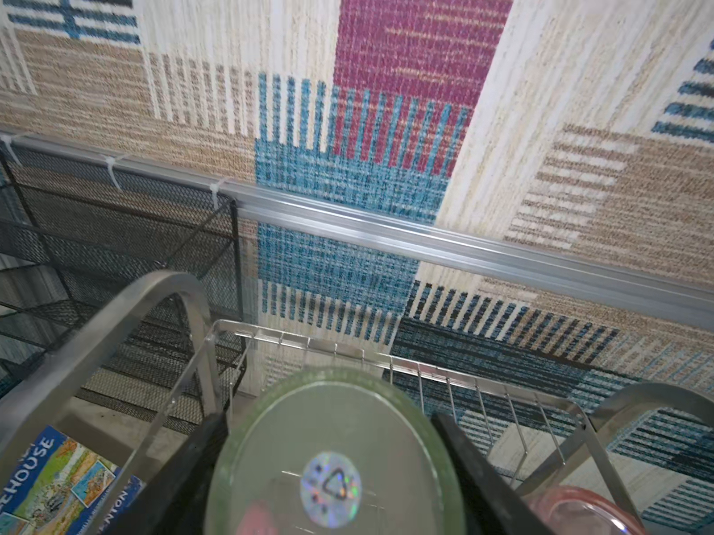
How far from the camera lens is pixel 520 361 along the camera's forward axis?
44.5 cm

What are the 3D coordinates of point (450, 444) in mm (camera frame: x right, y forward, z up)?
(24, 82, -43)

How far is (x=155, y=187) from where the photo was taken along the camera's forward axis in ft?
1.07

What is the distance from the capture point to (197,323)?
0.22m

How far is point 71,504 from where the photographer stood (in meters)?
0.35

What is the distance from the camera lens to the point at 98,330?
0.413 feet

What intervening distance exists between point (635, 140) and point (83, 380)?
0.42 metres

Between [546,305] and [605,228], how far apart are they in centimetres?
10.2

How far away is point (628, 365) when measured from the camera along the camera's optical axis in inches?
16.60

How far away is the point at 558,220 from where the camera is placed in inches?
12.98

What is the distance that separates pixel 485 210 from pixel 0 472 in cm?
37.1

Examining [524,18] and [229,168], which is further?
[229,168]

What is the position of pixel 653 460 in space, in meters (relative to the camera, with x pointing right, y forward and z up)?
(0.433, 0.496, -0.267)

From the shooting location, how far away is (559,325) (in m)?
0.40

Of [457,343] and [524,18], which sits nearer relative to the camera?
[524,18]

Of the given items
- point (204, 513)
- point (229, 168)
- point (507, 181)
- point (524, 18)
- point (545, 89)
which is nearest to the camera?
point (204, 513)

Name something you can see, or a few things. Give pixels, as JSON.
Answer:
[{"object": "translucent green cup", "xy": [334, 458]}]
